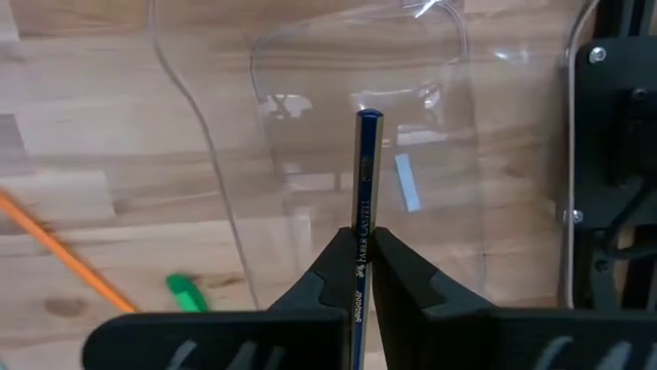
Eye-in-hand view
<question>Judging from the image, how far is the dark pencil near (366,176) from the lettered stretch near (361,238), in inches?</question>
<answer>The segment joining the dark pencil near (366,176) and the lettered stretch near (361,238) has a length of 0.7 inches.</answer>
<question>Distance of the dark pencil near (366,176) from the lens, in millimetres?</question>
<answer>In this image, the depth of the dark pencil near (366,176) is roughly 100 millimetres.</answer>
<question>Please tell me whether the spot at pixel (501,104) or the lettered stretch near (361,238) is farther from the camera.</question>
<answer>Seen from the camera, of the spot at pixel (501,104) and the lettered stretch near (361,238) the further one is the spot at pixel (501,104).</answer>
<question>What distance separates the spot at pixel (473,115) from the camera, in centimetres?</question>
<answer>Measured from the camera, the spot at pixel (473,115) is 23.7 centimetres away.</answer>
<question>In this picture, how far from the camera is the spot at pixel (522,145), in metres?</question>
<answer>From the viewpoint of this photo, the spot at pixel (522,145) is 0.244 metres away.</answer>
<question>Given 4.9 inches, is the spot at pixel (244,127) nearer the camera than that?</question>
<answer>No.</answer>
